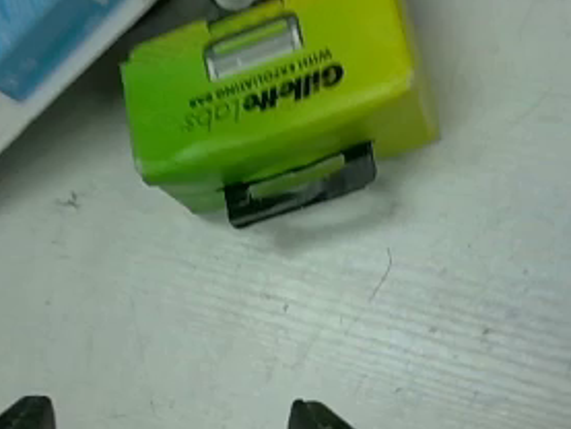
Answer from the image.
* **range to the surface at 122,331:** 33cm.
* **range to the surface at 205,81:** 28cm.
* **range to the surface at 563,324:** 28cm.
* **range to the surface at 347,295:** 30cm.
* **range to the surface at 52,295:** 34cm.
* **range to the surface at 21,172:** 36cm.
